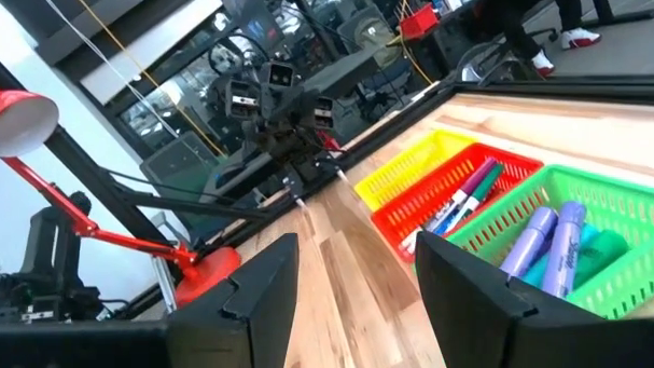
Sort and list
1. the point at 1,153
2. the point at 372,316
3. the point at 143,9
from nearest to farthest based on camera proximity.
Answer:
the point at 372,316 < the point at 1,153 < the point at 143,9

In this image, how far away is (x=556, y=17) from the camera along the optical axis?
3.22 m

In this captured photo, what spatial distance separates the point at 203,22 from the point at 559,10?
3329 mm

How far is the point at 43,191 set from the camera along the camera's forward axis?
2.137 ft

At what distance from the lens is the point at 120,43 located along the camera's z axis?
3.43 metres

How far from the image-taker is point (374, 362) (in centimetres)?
31.1

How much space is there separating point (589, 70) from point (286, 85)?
2.64m

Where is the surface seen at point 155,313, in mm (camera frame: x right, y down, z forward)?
(-363, 274, 732)

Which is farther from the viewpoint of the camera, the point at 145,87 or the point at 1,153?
the point at 145,87

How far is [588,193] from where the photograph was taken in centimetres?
26.8

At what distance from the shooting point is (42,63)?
3192 mm

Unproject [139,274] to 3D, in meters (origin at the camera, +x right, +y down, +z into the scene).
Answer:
(-1.628, 0.786, 3.004)

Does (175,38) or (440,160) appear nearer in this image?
(440,160)

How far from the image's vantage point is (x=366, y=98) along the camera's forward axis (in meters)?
3.59

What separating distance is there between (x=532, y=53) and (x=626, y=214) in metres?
3.24

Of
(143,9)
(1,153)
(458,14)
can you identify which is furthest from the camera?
(143,9)

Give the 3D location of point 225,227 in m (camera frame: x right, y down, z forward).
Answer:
(-0.261, 0.111, 0.897)

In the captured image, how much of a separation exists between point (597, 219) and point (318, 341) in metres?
0.28

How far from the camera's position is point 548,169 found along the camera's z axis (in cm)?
29.4

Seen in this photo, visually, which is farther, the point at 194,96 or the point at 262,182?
the point at 194,96

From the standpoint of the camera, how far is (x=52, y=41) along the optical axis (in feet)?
10.72

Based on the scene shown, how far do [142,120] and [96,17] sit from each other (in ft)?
3.32

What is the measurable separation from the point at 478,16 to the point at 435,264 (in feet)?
11.43
